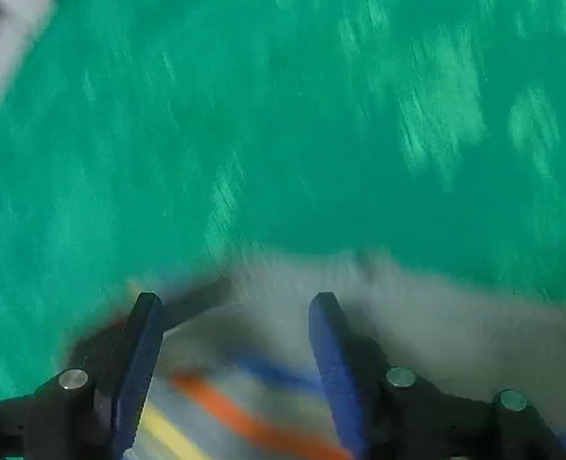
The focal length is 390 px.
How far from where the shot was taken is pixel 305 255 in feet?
0.585

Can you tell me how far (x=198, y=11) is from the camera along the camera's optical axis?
1.039 feet

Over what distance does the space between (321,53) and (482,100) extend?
104 mm

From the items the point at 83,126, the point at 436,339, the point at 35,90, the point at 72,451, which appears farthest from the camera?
the point at 35,90

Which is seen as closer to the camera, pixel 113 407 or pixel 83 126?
pixel 113 407

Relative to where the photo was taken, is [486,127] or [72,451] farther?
[486,127]

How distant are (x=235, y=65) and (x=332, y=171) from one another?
4.76 inches

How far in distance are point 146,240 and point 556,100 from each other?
0.239 metres

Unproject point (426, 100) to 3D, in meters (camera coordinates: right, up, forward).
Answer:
(0.072, 0.061, 0.175)

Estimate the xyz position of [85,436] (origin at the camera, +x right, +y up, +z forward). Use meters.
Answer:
(-0.038, -0.043, 0.064)

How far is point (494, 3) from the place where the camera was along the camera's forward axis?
170 mm

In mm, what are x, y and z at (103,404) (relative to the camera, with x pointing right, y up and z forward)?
(-36, -38, 71)

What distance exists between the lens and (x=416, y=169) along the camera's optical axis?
0.167 metres

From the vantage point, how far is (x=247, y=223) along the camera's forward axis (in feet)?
0.660

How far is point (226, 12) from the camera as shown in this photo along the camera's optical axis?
29.1cm

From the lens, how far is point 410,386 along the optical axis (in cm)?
7.8

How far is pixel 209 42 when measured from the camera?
28.4 centimetres

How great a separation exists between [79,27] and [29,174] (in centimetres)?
32.0

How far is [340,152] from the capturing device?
0.191 m

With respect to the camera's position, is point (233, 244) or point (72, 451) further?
point (233, 244)

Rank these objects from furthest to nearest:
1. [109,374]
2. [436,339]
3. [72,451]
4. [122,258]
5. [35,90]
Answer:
[35,90] > [122,258] > [436,339] > [109,374] > [72,451]

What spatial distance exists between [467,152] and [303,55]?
0.122m
